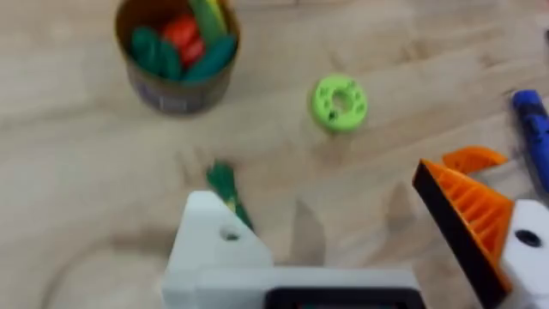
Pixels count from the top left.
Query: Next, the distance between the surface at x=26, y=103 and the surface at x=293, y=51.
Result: 374 mm
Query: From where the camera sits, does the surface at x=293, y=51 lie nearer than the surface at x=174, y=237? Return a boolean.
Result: False
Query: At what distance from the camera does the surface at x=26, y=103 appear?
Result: 383 mm
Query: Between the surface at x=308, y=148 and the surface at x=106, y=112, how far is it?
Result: 280 mm
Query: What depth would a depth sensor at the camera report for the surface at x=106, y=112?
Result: 406 mm
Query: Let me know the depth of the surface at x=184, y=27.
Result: 395 mm
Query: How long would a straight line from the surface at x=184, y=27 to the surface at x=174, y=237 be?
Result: 263 mm
